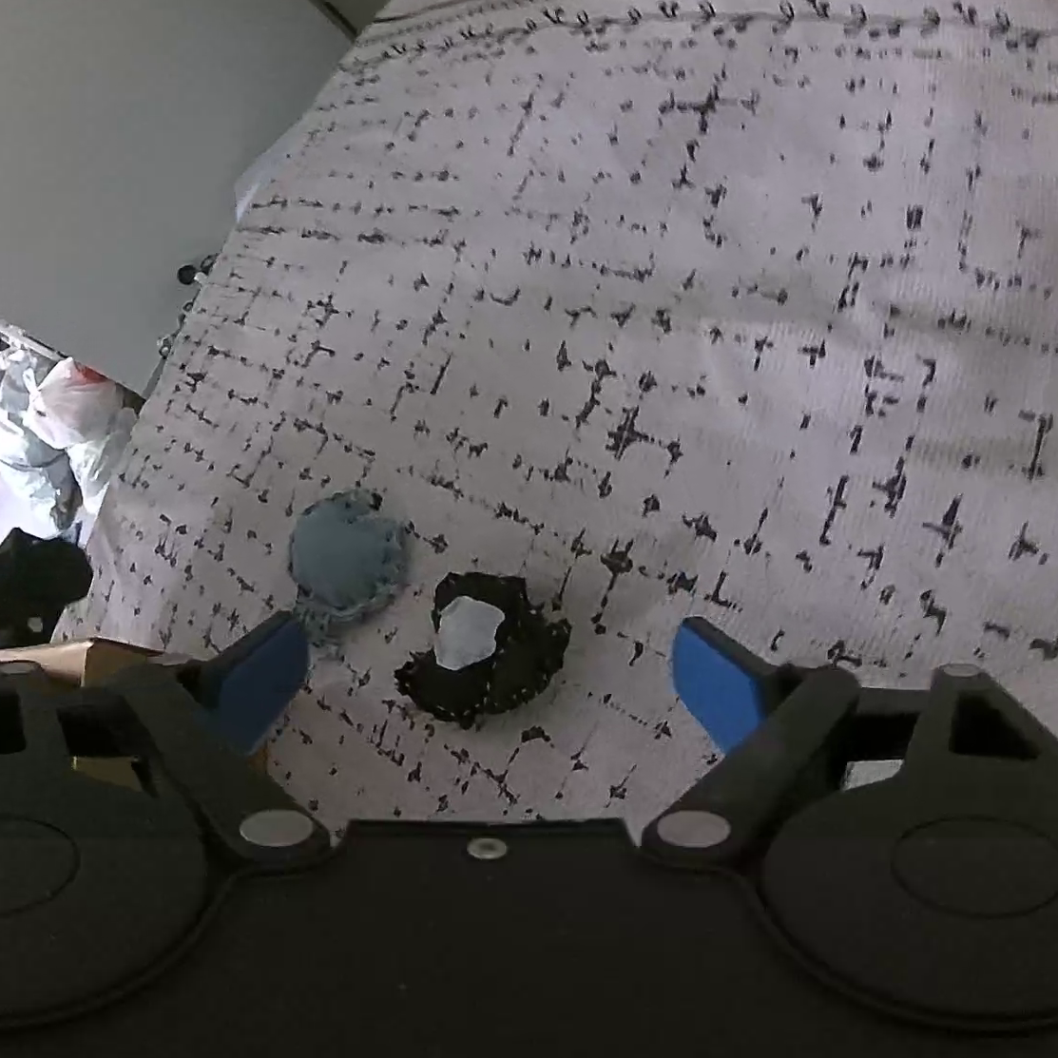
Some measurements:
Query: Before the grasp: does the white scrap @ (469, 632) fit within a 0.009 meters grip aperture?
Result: no
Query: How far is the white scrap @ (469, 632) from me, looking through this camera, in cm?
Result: 23.8 centimeters
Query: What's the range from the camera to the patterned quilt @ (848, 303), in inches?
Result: 8.2 inches
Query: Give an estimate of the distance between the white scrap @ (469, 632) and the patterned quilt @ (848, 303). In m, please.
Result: 0.169 meters
